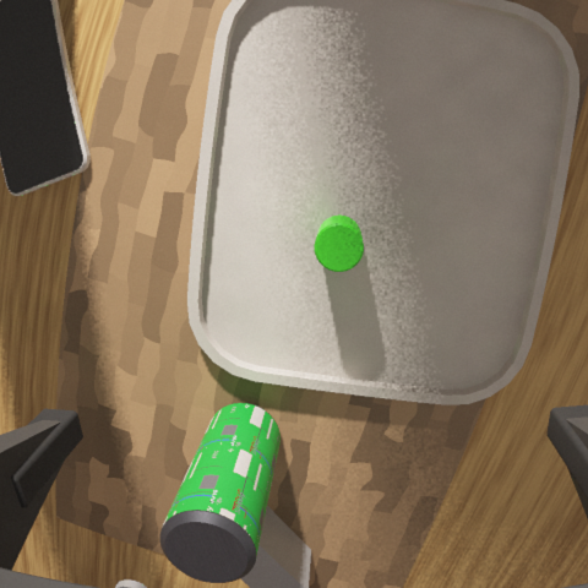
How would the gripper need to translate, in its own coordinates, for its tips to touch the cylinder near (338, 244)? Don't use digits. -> Right zero centimetres / up one centimetre / forward nineteen centimetres.
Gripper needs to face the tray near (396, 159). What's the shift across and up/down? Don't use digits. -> Right four centimetres / up five centimetres.
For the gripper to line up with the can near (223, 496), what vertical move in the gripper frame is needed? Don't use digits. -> Down eleven centimetres.
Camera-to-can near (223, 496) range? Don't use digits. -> Twenty-six centimetres.
